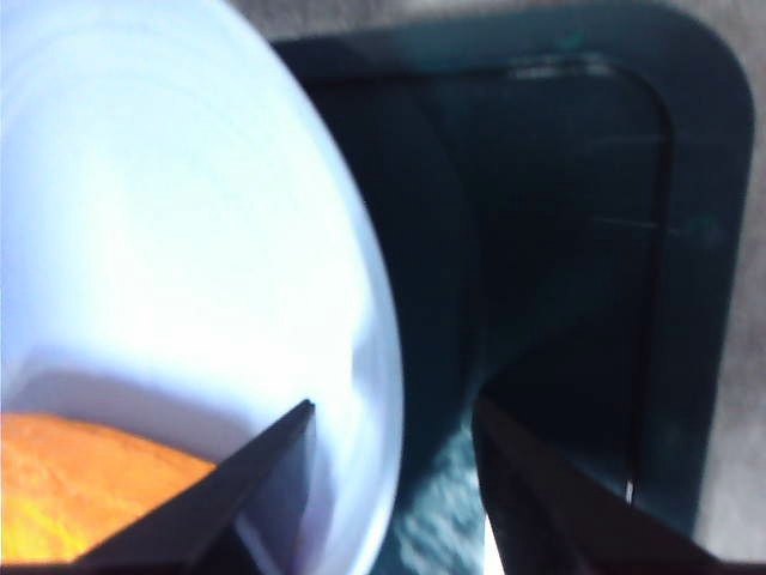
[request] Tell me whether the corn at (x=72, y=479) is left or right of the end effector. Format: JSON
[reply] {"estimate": "left"}
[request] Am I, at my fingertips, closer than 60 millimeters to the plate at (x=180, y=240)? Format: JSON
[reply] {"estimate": false}
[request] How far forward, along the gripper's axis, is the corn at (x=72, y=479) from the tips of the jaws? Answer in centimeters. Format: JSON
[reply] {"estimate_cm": 1.4}
